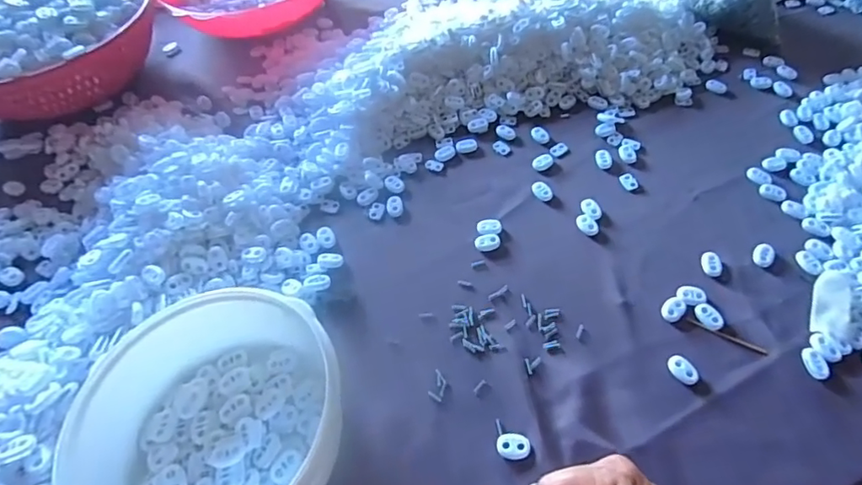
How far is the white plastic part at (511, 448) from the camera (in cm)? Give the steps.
Edges: (495, 446), (531, 446)
True size ~ 2.5 cm
Size in the image = 531 - 495 = 36 px
Focal length ~ 530 px
Depth = focal length * true size / size in the image = 530 * 2.5 / 36 = 36.8 cm
